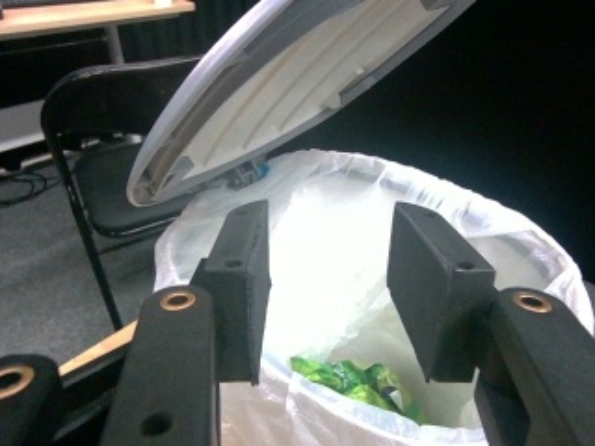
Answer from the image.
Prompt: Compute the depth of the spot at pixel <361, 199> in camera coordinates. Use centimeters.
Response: 29.7 cm.

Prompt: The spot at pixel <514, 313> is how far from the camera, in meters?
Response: 0.067 m.

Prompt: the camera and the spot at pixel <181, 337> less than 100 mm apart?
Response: Yep.

